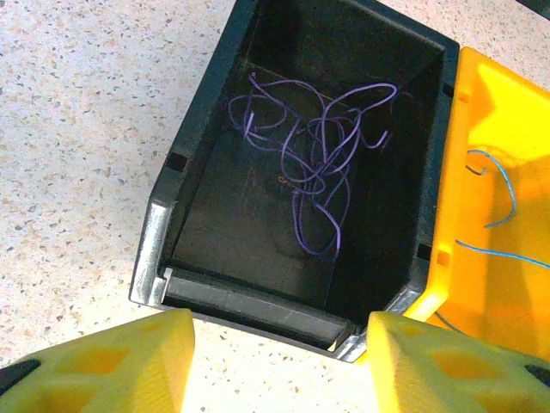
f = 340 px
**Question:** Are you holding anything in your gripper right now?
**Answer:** No, nothing

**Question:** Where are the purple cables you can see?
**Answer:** In the black bin

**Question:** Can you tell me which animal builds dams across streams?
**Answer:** The beaver

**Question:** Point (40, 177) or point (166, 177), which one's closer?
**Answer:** Point (166, 177)

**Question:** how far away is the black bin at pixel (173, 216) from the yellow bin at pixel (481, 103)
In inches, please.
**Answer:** Approx. 7.8 inches

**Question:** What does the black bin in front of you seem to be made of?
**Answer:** It seems to be made of hard plastic.

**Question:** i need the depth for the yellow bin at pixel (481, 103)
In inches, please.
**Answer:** Approx. 8.1 inches

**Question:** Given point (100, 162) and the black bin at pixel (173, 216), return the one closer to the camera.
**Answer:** The black bin at pixel (173, 216)

